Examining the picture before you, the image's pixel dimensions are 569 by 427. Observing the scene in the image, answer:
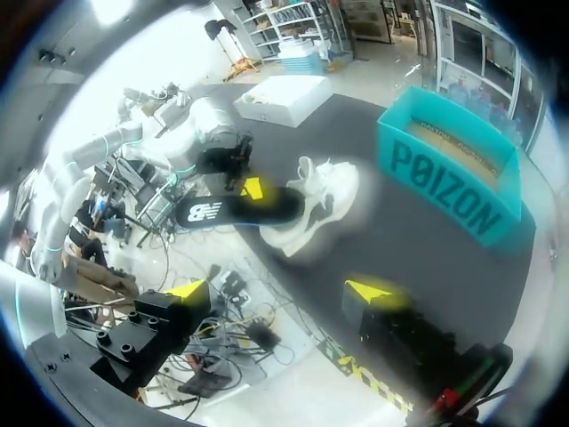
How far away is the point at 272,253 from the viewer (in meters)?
0.46

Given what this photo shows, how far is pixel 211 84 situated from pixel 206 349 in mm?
2417

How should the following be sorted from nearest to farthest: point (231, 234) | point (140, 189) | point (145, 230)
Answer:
point (231, 234)
point (140, 189)
point (145, 230)

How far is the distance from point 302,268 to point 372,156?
37.8cm

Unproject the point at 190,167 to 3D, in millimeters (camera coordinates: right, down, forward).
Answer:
(-230, -126, 444)

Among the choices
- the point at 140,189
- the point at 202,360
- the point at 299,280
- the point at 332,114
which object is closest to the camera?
the point at 299,280

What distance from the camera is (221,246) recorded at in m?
1.50

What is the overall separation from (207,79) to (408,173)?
5002 millimetres

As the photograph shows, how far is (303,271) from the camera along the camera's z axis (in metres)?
0.41

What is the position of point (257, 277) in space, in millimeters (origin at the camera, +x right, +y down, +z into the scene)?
(-134, 398, 1146)

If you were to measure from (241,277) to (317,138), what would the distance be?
3.133 feet

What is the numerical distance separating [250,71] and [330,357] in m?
5.64

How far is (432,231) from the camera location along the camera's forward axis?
0.33 metres

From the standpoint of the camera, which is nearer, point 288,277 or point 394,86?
point 288,277

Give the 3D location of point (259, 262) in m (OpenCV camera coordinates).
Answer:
(-0.132, 0.322, 1.247)

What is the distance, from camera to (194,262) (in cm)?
152.8

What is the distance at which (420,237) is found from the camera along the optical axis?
34.0cm

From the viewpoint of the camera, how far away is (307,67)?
204.6 centimetres

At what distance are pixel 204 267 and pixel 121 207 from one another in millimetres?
1948

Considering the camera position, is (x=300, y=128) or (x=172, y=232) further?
(x=172, y=232)

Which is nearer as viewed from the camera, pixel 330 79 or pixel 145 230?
pixel 145 230

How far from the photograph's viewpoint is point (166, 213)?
73.29 inches

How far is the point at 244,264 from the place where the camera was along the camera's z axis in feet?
4.11
